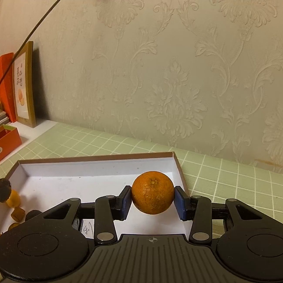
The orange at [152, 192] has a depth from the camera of 120 mm.
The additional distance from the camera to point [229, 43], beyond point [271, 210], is 38 mm.
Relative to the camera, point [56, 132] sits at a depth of 472 mm.
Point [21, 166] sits 286 mm from the camera.
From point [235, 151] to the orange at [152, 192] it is 279 mm.
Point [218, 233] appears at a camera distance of 164 mm.
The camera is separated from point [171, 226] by 199 mm.
